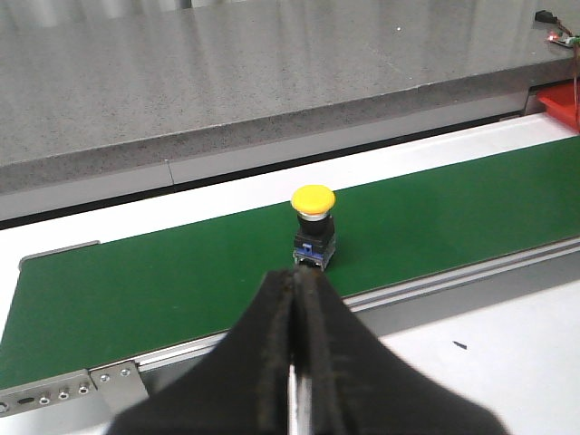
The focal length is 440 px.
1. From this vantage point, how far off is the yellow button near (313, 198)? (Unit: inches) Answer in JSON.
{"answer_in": 14.5}
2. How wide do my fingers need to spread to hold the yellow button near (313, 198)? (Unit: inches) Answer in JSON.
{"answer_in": 1.4}
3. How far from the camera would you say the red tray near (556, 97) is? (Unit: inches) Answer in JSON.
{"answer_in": 29.4}
